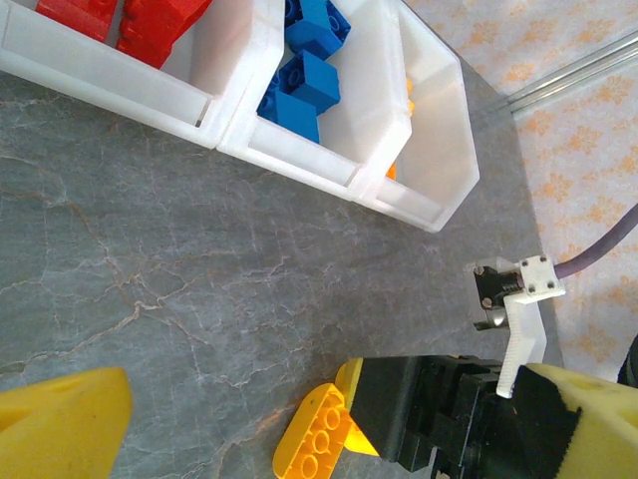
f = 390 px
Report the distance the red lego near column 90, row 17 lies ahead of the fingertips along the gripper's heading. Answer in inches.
Something like 6.7in.
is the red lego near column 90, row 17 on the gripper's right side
No
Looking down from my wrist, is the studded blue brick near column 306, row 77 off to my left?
Yes
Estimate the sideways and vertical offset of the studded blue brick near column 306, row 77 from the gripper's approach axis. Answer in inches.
It's 0.4in left and 2.1in up in the gripper's frame.
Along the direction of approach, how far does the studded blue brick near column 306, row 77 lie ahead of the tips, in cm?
25.4cm forward.
